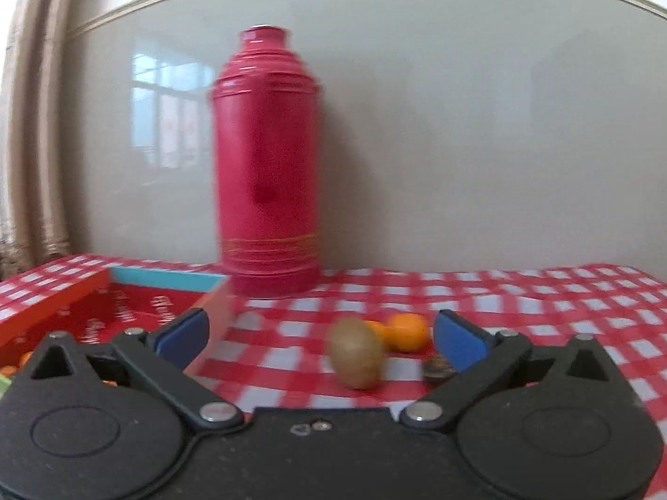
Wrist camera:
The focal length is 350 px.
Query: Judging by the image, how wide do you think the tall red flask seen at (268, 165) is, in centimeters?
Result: I'd say 13.9 cm.
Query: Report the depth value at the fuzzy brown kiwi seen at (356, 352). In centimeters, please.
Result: 24.5 cm or so.
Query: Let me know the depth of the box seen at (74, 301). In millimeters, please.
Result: The depth is 304 mm.
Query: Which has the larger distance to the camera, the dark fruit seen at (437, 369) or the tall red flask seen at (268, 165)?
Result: That's the tall red flask.
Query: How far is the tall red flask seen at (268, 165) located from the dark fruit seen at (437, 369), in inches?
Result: 11.3 in or so.
